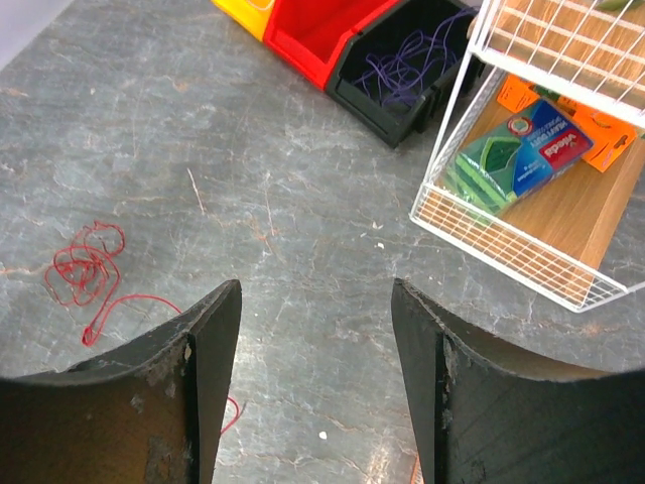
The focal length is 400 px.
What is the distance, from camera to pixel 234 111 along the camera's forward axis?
51.8cm

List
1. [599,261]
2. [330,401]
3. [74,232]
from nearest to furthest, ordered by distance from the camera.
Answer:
1. [330,401]
2. [599,261]
3. [74,232]

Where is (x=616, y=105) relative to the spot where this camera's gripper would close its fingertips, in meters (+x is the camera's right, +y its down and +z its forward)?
(0.162, -0.092, 0.061)

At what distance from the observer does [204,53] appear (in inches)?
21.97

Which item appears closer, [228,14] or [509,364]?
[509,364]

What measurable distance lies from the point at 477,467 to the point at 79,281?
1.561ft

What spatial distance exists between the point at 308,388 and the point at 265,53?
0.447 metres

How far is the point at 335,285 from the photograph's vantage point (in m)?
0.427

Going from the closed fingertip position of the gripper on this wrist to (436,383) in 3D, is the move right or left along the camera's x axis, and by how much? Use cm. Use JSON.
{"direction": "right", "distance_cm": 3.0}

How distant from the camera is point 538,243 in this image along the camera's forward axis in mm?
348

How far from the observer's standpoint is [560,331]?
399 mm

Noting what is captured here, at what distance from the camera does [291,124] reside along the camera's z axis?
19.91 inches

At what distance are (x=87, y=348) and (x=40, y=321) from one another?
0.217 feet

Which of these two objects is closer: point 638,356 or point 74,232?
point 638,356

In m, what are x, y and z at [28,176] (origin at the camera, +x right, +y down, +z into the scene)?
(-0.371, -0.083, 0.495)

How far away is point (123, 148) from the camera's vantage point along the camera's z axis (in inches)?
19.86

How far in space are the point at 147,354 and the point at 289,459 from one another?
0.338 meters

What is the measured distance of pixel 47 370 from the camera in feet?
1.335

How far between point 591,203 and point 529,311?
14.5cm

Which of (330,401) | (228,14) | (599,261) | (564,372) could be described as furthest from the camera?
(228,14)

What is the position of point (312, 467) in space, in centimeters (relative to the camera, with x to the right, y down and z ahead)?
(-0.7, 20.9, 36.4)

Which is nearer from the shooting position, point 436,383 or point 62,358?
point 436,383

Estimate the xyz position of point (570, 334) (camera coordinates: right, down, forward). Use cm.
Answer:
(25.5, 9.3, 39.7)

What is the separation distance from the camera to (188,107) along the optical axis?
1.720ft

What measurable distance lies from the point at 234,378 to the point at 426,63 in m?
0.433

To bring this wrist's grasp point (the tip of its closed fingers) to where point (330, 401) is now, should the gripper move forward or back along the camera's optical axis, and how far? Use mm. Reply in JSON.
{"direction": "forward", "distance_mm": 235}

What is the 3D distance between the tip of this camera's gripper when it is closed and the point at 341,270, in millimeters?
285
